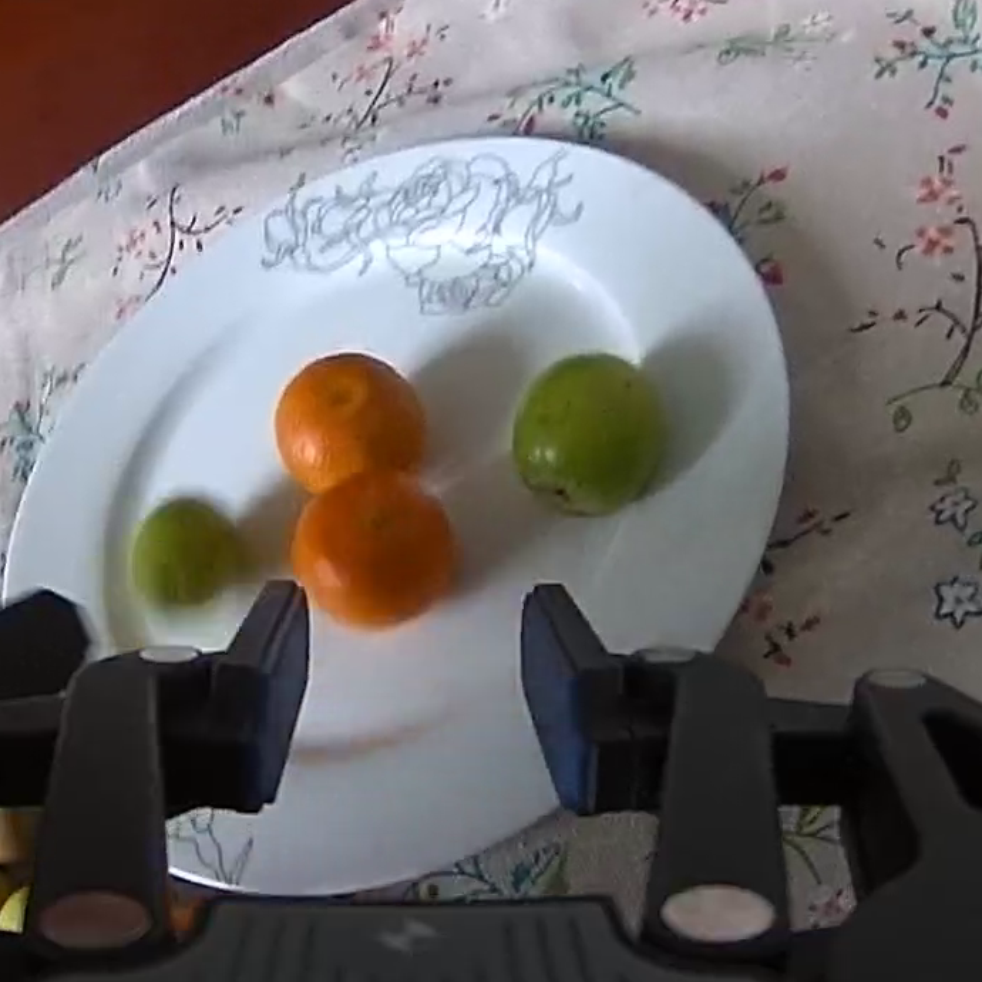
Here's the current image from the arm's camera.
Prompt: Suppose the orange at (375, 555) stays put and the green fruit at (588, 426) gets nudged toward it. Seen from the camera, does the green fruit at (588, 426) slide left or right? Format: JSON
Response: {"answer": "left"}

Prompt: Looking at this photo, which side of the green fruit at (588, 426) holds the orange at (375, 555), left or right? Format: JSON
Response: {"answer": "left"}

